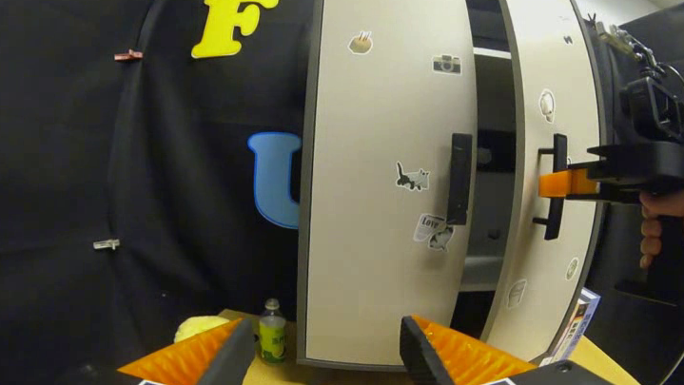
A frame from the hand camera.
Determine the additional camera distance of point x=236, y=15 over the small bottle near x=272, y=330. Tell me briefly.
16.8 cm behind.
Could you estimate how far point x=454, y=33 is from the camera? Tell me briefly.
Estimated at 41.9 cm.
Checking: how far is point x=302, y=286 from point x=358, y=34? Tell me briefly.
Estimated: 49.1 cm.
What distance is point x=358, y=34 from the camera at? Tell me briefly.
About 43.7 cm.
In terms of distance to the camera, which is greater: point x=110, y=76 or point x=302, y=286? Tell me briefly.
Point x=110, y=76 is the farther one.
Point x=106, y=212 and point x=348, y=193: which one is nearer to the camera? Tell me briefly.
It looks like point x=348, y=193 is nearer.
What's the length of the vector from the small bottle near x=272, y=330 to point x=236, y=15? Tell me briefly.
roughly 106.9 cm
